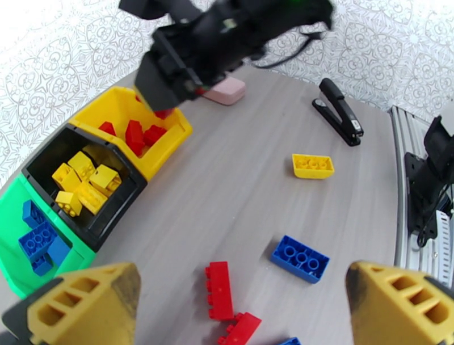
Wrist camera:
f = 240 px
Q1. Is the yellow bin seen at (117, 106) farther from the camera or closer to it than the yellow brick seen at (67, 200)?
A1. farther

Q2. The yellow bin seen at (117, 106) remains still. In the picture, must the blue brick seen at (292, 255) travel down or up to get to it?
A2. up

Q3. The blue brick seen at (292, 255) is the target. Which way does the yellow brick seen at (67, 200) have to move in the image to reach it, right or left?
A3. right

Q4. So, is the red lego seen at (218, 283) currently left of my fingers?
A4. yes

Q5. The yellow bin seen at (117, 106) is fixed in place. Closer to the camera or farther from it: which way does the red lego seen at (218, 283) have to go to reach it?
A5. farther

